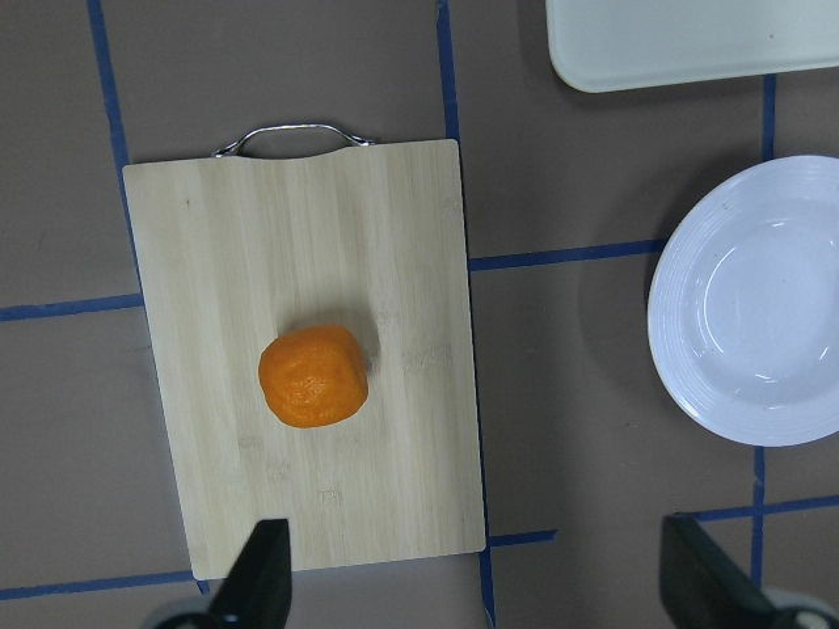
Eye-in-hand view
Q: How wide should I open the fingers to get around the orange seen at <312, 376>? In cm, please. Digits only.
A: 7.0
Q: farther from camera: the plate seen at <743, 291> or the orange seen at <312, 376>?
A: plate
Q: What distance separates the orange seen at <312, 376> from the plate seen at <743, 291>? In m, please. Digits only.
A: 0.340
